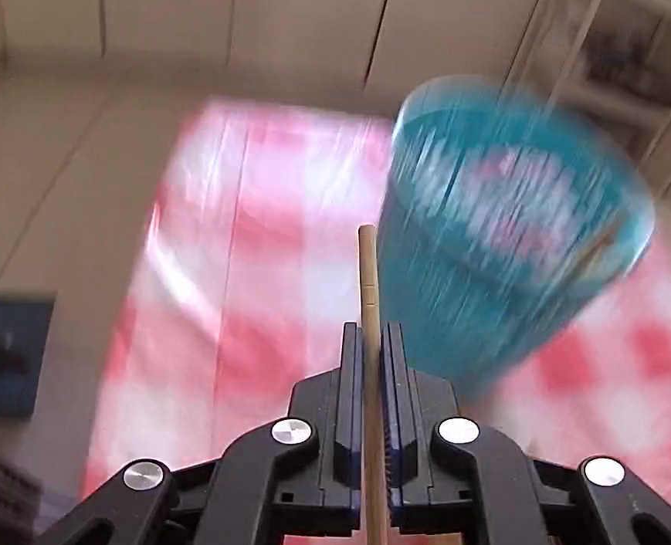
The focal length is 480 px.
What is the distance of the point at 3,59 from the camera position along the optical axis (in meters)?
1.087

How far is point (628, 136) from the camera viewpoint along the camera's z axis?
106.1cm

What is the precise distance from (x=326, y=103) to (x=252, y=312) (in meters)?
1.050

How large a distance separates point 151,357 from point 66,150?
3.071 feet

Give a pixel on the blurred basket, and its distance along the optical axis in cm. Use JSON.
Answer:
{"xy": [513, 224], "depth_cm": 28.1}

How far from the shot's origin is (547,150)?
0.836 ft

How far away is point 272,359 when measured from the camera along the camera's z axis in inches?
11.74

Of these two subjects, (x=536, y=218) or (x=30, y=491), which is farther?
(x=30, y=491)

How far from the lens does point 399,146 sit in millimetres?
201

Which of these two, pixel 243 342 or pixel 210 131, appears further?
pixel 210 131

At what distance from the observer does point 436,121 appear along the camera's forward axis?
245 millimetres

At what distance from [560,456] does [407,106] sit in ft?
0.809

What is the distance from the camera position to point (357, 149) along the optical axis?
44.4 cm

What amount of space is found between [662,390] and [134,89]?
1.320 meters

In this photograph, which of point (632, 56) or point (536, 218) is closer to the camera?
point (536, 218)

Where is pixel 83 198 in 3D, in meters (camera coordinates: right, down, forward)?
(-0.538, -0.144, 0.905)

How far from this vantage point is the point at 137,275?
0.310 m

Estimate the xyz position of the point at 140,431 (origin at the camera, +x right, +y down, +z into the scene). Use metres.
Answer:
(-0.113, 0.094, 0.249)
